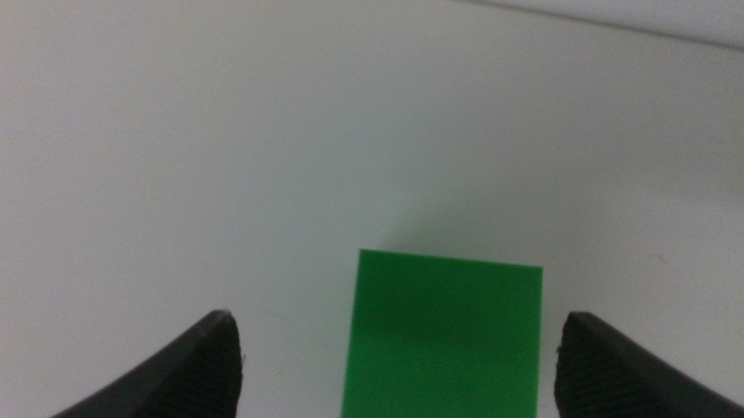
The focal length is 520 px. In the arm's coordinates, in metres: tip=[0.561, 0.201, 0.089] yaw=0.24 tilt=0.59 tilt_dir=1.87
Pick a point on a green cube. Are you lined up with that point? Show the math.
Green cube: pixel (445, 341)
Where the gripper would land: (400, 346)
Gap right in the picture: about 0.012 m
Gap up in the picture: about 0.001 m
Picture right, in the arm's axes = (cos(yaw), sin(yaw)) = (cos(0.24), sin(0.24)) = (0.971, 0.238)
Picture up, in the arm's axes = (-sin(yaw), cos(yaw)) = (-0.238, 0.971)
Move = gap right * picture right + gap up * picture up = 0.012 * (0.971, 0.238) + 0.001 * (-0.238, 0.971) = (0.011, 0.004) m
New position = tip + move = (0.561, 0.201) + (0.011, 0.004) = (0.572, 0.205) m
Distance to move = sqrt(0.011^2 + 0.004^2) = 0.012 m
Lined up (within 0.02 m)? 0.012 < 0.02, so yes
